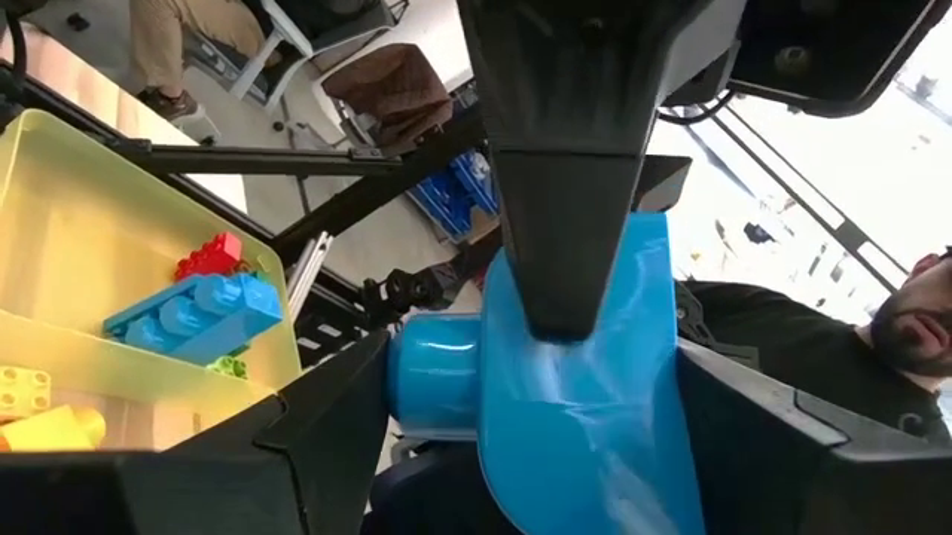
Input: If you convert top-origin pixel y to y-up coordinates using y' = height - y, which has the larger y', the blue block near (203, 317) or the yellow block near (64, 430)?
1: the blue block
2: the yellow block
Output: 1
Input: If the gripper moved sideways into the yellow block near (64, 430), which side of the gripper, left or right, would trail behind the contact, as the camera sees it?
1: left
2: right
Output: 2
